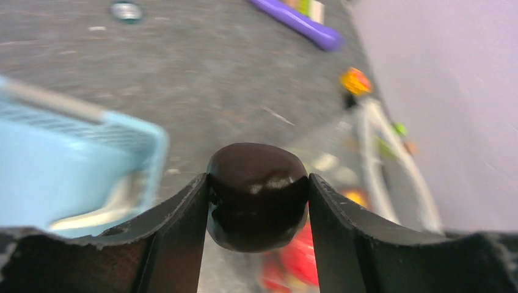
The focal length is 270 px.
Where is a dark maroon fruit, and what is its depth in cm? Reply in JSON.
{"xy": [258, 174], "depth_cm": 13.0}
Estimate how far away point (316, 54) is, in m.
0.60
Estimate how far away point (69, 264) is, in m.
0.04
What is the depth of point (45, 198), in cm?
28.4
